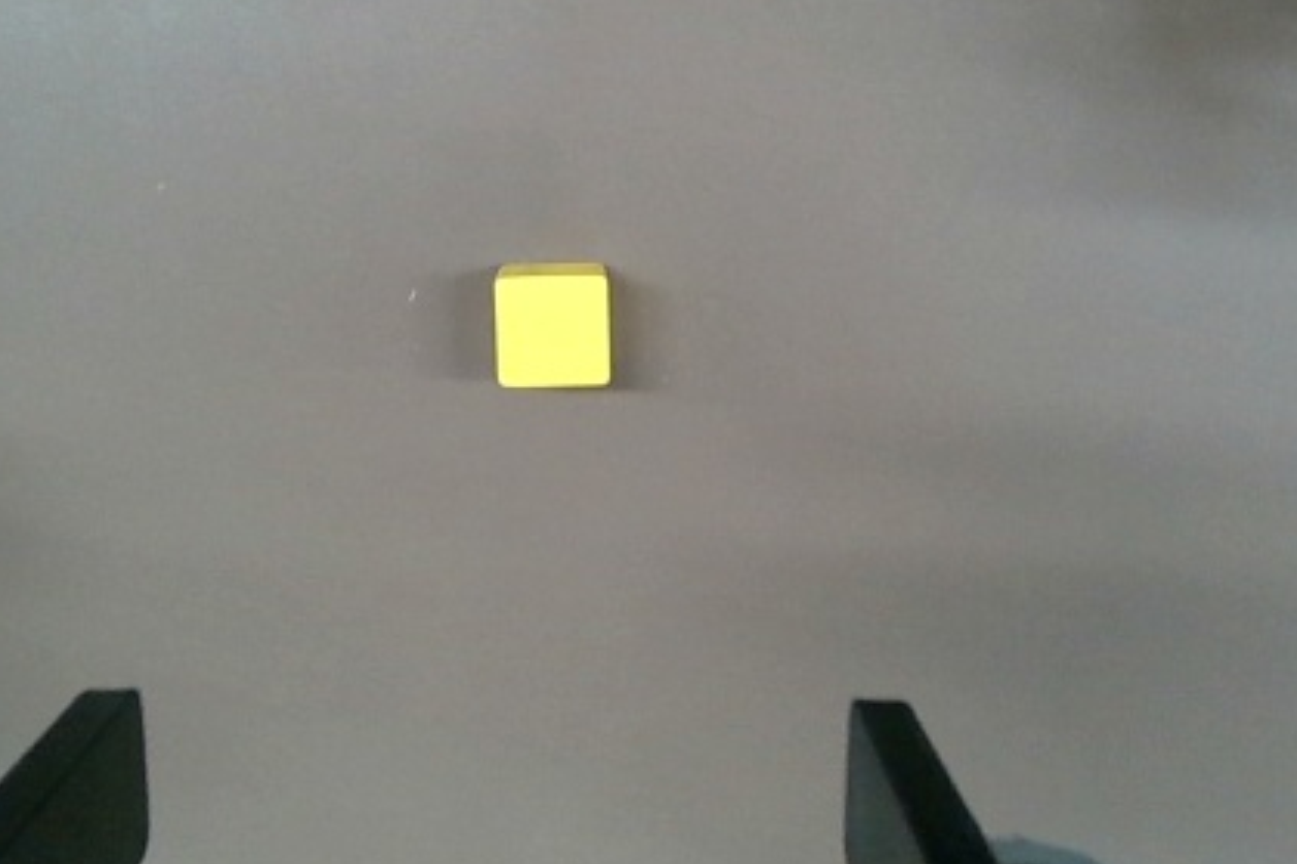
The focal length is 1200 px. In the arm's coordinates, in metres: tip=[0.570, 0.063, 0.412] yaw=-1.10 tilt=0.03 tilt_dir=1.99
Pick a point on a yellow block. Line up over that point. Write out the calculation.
Yellow block: pixel (555, 317)
Going straight down, the gripper lands at: (578, 332)
Gap right in the image ~ -0.010 m
Gap up in the image ~ 0.007 m
Image right, in the arm's axes = (cos(yaw), sin(yaw)) = (cos(-1.10), sin(-1.10)) = (0.454, -0.891)
Image up, in the arm's axes = (-sin(yaw), cos(yaw)) = (0.891, 0.454)
Move = gap right * image right + gap up * image up = -0.010 * (0.454, -0.891) + 0.007 * (0.891, 0.454) = (0.002, 0.012) m
Target = tip + move = (0.570, 0.063) + (0.002, 0.012) = (0.572, 0.075) m
Distance to move = sqrt(0.002**2 + 0.012**2) = 0.012 m
Lined up to begin with (within 0.02 m)? 0.012 < 0.02, so yes
